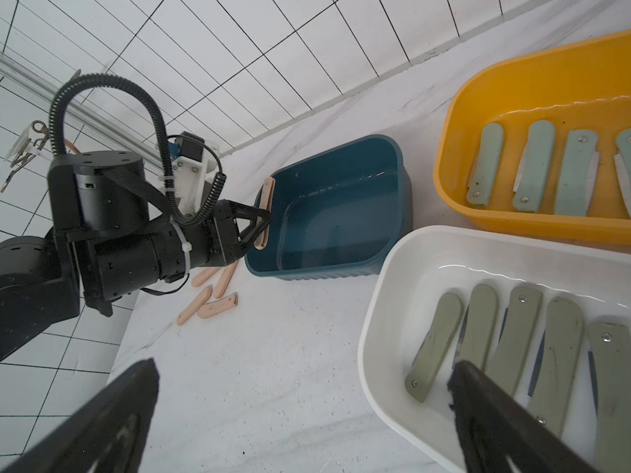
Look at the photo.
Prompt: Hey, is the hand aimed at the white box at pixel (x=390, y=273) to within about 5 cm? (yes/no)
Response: no

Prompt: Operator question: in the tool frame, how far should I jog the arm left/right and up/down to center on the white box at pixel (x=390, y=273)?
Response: right: 0.085 m / down: 0.098 m

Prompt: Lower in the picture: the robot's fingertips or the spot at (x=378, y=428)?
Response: the spot at (x=378, y=428)

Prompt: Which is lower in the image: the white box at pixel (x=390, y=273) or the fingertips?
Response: the fingertips

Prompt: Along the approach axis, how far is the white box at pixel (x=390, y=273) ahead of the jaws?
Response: 0.174 m

